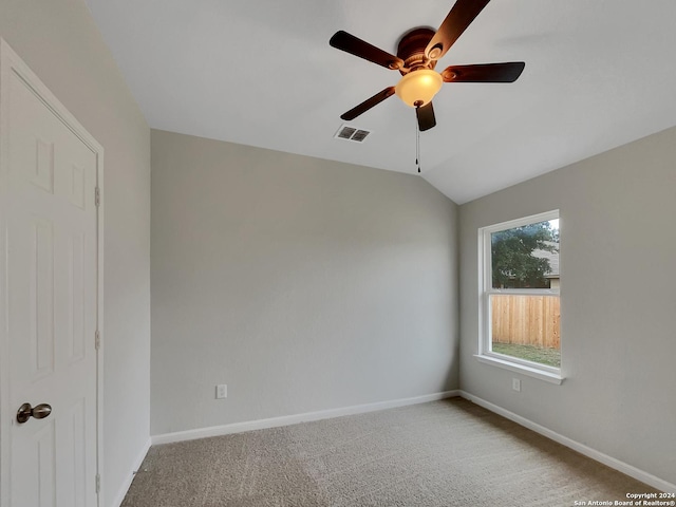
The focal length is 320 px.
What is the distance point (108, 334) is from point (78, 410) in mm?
435

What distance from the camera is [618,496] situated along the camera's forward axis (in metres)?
2.00

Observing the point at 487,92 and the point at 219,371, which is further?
the point at 219,371

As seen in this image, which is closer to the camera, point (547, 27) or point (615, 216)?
point (547, 27)

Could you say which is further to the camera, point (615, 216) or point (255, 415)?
point (255, 415)

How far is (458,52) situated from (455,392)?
3.45 m

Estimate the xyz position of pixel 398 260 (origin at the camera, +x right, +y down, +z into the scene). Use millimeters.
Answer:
(677, 77, 3549)

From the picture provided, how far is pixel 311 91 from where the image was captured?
2201 mm

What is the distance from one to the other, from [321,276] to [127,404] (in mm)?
1818

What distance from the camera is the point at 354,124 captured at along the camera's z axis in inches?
104

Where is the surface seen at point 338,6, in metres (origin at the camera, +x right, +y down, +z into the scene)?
(0.00, -1.20, 1.55)

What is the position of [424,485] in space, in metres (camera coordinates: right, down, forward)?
(0.58, 1.56, 2.14)

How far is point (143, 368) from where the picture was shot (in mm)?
2426

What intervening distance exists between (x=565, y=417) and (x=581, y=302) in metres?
0.97

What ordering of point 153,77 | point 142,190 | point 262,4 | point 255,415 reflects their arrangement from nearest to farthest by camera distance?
point 262,4, point 153,77, point 142,190, point 255,415

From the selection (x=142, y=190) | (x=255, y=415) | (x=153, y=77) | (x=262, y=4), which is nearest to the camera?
(x=262, y=4)

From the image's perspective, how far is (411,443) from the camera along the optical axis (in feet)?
8.79

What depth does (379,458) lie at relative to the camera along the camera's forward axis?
2443 millimetres

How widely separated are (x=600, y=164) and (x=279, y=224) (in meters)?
2.69

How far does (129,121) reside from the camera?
217 centimetres

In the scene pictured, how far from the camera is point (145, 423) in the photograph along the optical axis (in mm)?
2480

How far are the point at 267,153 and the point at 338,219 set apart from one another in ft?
3.09

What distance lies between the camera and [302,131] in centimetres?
274
